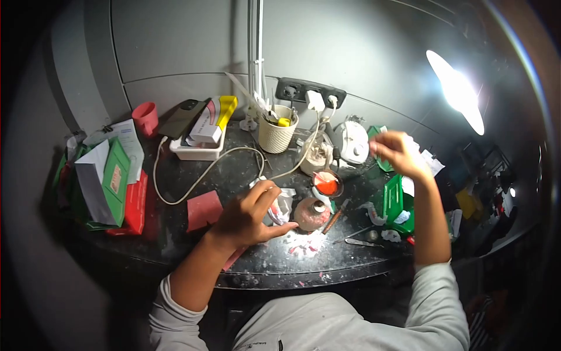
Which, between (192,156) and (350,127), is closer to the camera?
(192,156)

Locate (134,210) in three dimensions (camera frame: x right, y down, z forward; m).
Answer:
(-0.319, 0.056, 0.306)

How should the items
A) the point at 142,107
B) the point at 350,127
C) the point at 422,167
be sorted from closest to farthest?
the point at 422,167
the point at 142,107
the point at 350,127

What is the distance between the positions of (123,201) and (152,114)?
0.273 m

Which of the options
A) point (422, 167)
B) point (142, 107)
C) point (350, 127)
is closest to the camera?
point (422, 167)

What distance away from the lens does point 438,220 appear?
25.7 cm

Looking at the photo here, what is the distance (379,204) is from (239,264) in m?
0.443

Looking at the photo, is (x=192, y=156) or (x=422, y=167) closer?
(x=422, y=167)

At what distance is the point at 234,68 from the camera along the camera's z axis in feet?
1.343

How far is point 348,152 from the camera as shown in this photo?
20.96 inches

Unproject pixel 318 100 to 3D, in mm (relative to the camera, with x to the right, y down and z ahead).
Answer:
(119, -245, 474)

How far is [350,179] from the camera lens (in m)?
0.524

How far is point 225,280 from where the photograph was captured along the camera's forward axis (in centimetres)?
32.5

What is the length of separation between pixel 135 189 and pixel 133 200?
33 mm

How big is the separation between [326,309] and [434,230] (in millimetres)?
299

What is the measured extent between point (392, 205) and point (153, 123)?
2.458 ft

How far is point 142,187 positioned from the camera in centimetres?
36.3

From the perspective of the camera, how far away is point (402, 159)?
279 mm

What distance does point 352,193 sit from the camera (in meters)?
0.501

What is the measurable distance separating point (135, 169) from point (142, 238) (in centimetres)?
15.6

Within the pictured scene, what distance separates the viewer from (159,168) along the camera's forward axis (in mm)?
491

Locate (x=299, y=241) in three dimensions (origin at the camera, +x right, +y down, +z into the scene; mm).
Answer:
(51, 129, 399)
